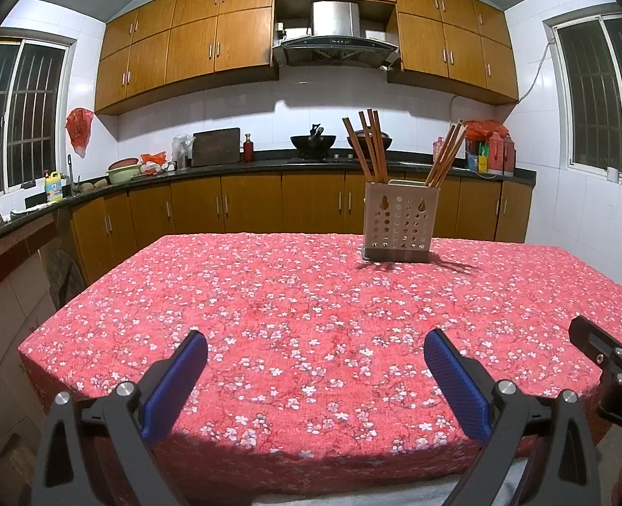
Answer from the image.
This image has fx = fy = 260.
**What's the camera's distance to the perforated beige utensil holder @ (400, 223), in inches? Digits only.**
17.3

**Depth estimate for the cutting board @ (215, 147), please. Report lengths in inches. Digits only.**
74.4

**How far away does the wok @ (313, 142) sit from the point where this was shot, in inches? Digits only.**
62.5

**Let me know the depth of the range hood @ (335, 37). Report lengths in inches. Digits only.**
49.8

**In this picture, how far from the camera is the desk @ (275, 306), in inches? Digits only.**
13.1

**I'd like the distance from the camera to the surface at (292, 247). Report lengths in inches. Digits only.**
21.0

